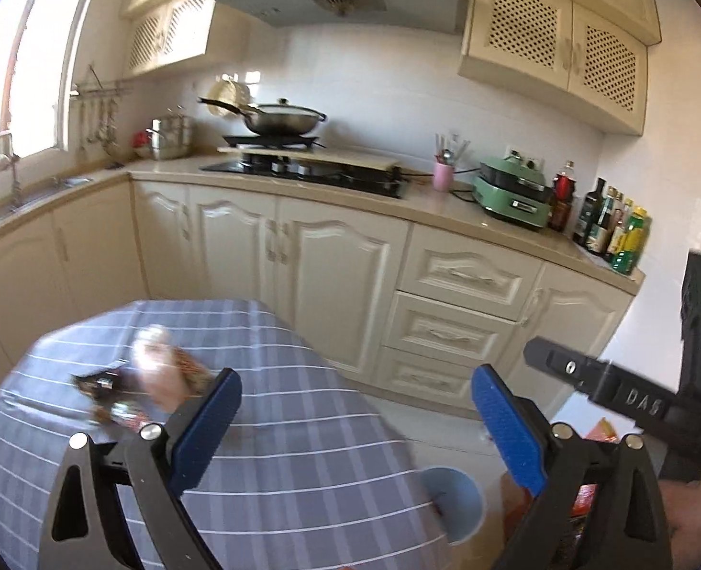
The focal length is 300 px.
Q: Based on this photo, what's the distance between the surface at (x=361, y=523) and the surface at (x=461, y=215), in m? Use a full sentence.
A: The vector from the surface at (x=361, y=523) to the surface at (x=461, y=215) has a length of 0.795 m.
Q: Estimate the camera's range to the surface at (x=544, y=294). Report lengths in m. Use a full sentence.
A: The surface at (x=544, y=294) has a depth from the camera of 0.757 m.
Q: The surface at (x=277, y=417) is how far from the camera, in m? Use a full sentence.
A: The estimated depth of the surface at (x=277, y=417) from the camera is 0.277 m.
